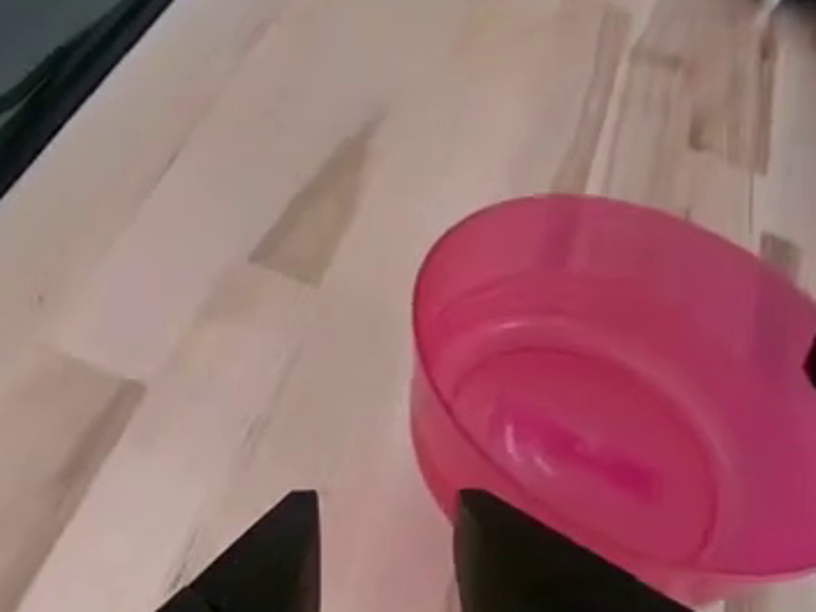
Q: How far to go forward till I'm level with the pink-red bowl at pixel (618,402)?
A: 10.6 cm
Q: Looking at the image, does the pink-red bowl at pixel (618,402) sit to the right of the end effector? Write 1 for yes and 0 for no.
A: 1
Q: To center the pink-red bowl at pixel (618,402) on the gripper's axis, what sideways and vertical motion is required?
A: 7.2 cm to the right; 2.3 cm down
